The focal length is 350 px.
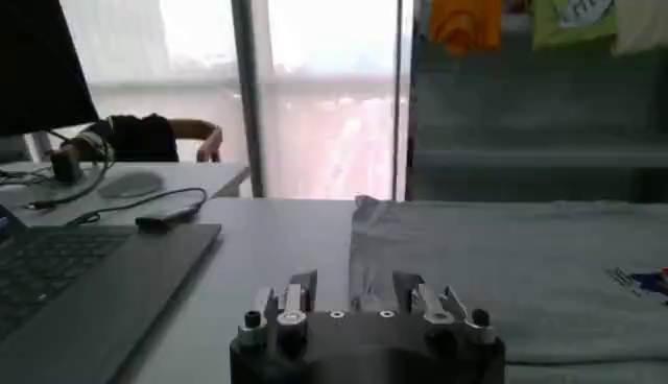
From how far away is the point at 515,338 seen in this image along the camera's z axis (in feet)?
0.848

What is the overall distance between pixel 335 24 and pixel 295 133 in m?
0.510

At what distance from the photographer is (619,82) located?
4.025 feet

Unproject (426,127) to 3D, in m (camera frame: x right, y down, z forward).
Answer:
(0.346, -0.260, 1.308)

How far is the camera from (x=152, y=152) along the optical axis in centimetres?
149.7

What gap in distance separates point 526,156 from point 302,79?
1.008 metres

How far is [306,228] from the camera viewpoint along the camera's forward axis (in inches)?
17.50

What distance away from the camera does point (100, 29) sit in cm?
163.4

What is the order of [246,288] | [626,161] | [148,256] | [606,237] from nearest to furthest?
[246,288] < [148,256] < [606,237] < [626,161]

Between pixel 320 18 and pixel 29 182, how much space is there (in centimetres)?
123.1

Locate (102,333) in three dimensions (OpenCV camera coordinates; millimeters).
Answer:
(-175, 104, 258)

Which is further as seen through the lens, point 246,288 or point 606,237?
point 606,237

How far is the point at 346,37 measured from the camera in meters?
1.472

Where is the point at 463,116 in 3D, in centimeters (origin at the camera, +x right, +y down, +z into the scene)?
(49.6, -30.8, 132.5)

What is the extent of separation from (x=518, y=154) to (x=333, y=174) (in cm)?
89.8

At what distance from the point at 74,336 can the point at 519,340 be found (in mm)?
333

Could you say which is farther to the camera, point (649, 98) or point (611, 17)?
point (649, 98)

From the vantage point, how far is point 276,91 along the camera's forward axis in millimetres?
1614

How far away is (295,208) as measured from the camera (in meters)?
0.508

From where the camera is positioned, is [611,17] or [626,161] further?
[626,161]

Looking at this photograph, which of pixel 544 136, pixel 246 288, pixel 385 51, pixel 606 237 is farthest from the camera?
pixel 385 51

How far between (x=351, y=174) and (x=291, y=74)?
0.542 metres

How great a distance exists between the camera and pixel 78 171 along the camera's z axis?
660mm
